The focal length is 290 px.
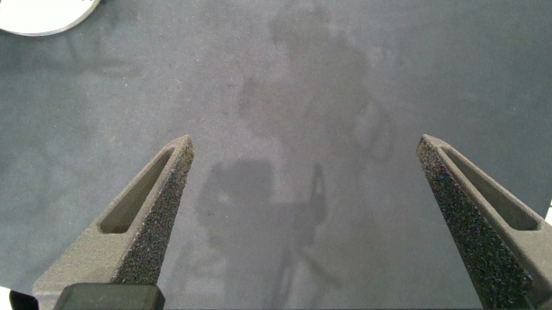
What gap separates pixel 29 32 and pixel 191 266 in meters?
0.27

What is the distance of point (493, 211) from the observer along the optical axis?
0.271 feet

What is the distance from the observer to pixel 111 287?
0.208 feet

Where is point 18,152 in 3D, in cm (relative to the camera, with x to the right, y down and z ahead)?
(-24.4, -0.3, 27.7)

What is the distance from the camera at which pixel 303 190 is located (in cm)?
30.2

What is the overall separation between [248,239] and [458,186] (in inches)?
9.13

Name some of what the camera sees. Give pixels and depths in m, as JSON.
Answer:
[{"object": "disc", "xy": [36, 13], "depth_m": 0.275}]

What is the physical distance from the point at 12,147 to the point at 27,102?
4.5 centimetres

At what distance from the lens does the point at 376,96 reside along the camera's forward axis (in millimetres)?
312

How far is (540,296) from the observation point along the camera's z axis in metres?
0.07

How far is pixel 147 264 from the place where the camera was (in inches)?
3.31

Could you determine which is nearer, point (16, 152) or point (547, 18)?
point (16, 152)

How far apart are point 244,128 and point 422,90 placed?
19.8 cm

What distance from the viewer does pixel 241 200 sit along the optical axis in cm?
29.6

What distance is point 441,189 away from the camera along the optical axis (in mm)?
106

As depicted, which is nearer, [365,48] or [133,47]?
[133,47]

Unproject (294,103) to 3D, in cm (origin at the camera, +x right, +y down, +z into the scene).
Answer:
(1.9, -5.3, 30.3)

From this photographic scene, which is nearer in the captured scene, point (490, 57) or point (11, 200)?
point (11, 200)
